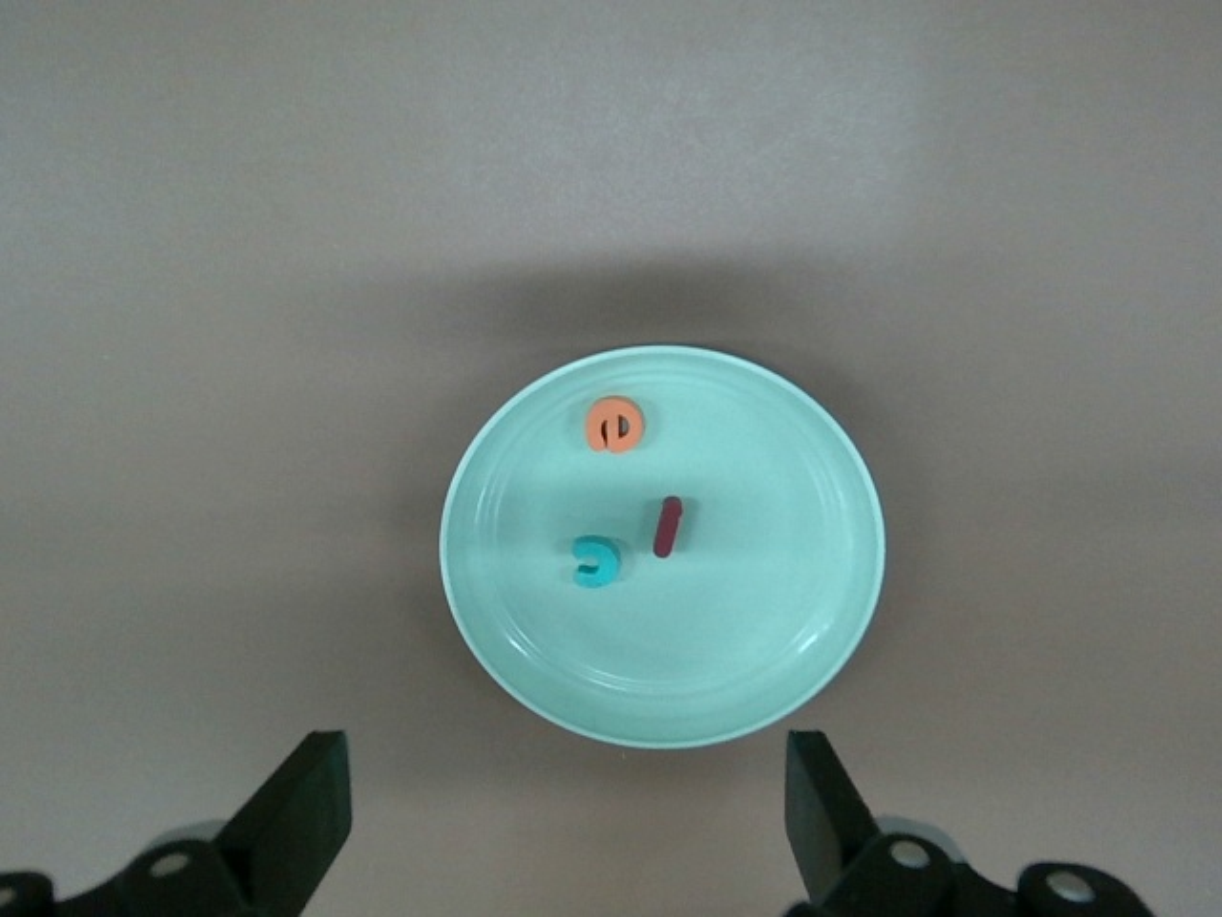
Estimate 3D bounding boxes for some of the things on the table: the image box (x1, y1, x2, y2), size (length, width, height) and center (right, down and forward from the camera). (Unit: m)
- turquoise plate: [441, 346, 884, 747]; [0.190, 0.190, 0.023]; [0.023, 0.044, 0.341] m

